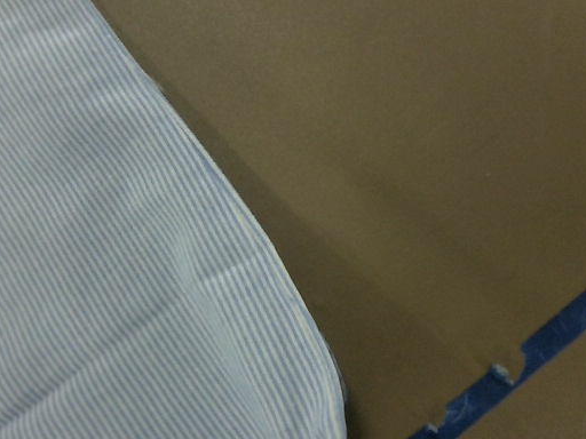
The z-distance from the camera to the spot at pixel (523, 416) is 18 cm.
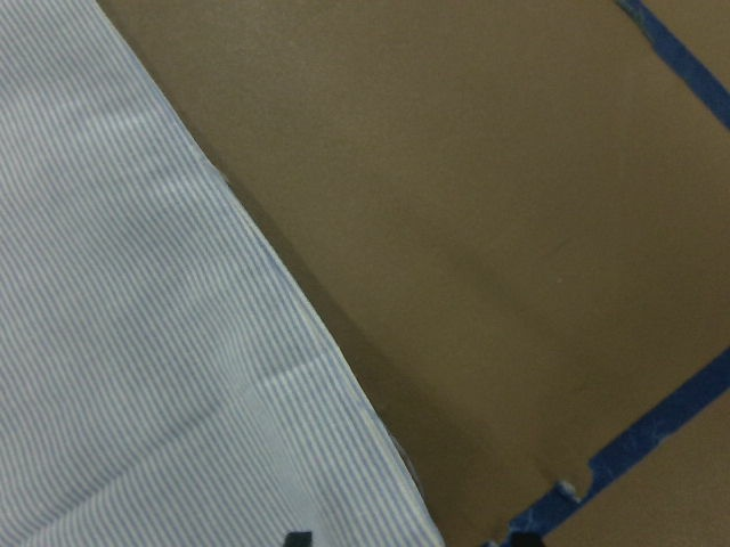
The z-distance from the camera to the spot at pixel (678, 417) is 18 cm.
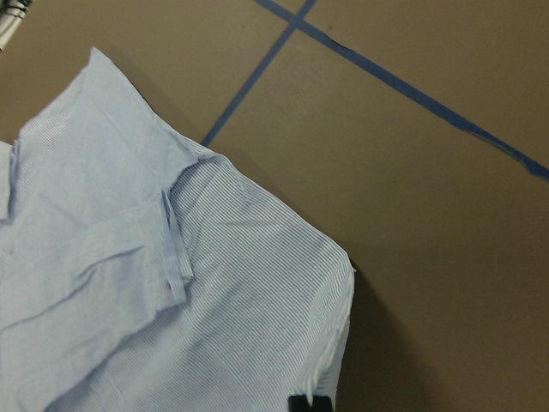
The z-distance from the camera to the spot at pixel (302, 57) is 39 cm.
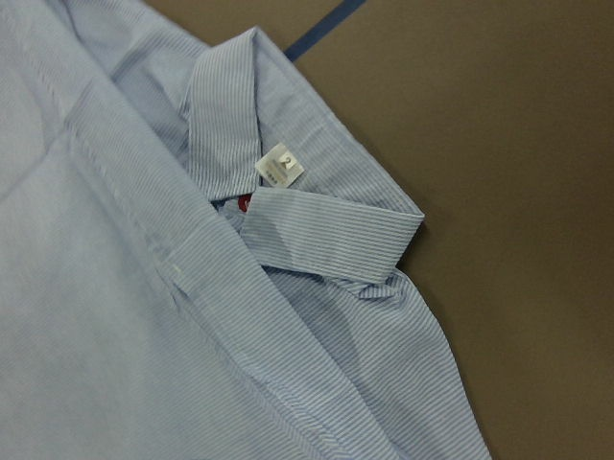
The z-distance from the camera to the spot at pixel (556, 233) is 25 cm.
